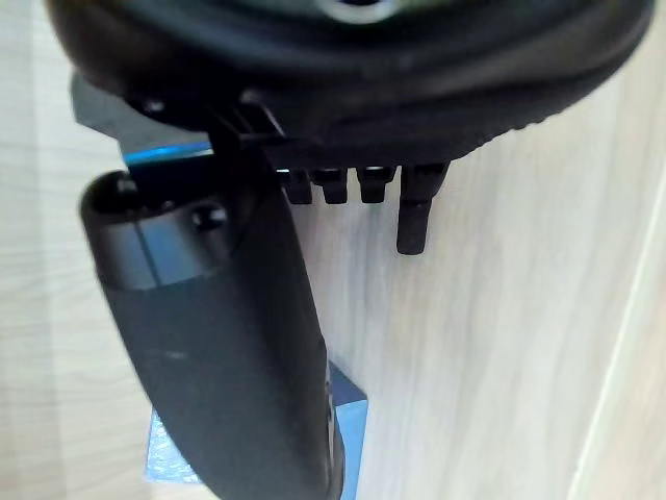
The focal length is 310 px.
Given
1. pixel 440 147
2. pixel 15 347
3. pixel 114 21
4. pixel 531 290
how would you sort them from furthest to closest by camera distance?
pixel 15 347
pixel 531 290
pixel 440 147
pixel 114 21

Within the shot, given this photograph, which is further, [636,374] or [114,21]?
[636,374]

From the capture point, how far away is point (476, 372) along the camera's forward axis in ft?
0.51

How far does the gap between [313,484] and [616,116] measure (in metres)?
0.14

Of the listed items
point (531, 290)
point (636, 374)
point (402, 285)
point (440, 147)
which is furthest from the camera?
point (402, 285)

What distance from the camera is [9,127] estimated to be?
0.955 feet

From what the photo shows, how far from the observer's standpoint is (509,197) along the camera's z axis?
138mm

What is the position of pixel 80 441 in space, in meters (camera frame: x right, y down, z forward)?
(-0.306, 0.222, 0.364)

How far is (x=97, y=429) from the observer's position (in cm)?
37.0

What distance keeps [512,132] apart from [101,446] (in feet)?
1.71

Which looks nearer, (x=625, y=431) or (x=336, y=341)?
(x=625, y=431)

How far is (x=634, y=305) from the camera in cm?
10.5

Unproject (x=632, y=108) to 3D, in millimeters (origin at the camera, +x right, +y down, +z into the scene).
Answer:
(96, -47, 101)

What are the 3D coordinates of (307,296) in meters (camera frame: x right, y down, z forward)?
(-0.007, 0.010, 0.072)

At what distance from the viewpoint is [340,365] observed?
256 millimetres

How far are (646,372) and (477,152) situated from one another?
10.6 cm

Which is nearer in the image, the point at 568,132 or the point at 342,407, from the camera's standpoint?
the point at 568,132

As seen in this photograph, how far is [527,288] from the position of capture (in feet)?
0.44

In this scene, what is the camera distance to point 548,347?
0.419 ft

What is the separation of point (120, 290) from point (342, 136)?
0.142ft

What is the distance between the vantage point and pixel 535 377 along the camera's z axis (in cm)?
13.2

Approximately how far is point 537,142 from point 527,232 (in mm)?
37

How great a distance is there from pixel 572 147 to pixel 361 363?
0.595 feet
